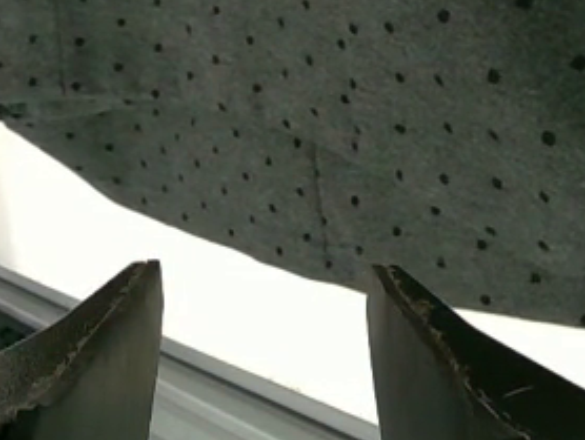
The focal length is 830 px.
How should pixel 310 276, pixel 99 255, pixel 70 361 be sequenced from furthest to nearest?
pixel 99 255 > pixel 310 276 > pixel 70 361

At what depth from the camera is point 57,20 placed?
38.0 centimetres

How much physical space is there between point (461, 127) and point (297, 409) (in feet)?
0.685

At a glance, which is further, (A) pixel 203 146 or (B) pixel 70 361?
(A) pixel 203 146

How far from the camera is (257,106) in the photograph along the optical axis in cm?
34.8

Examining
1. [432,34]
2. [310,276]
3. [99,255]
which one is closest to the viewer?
[432,34]

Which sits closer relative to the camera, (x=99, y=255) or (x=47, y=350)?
(x=47, y=350)

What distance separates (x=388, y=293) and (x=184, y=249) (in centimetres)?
33.7

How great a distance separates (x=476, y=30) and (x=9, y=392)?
0.583ft

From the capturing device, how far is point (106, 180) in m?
0.475

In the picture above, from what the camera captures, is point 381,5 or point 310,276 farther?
point 310,276

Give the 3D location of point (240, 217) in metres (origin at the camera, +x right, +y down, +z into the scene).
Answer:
(-0.025, -0.002, 0.405)

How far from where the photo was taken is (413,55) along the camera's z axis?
25.2 centimetres

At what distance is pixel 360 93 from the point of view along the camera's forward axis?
286mm

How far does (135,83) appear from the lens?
38.0cm

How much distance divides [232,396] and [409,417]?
1.141 ft

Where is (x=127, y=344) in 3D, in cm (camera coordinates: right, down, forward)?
(-2.3, 1.7, 11.7)

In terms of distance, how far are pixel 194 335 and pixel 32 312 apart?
0.199 meters

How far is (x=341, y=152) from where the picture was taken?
317 millimetres

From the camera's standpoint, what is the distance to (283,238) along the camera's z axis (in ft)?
1.262

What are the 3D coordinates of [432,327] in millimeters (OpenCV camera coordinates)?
(18, 14, 112)

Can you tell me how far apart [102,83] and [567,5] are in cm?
23.1

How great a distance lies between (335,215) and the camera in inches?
14.06
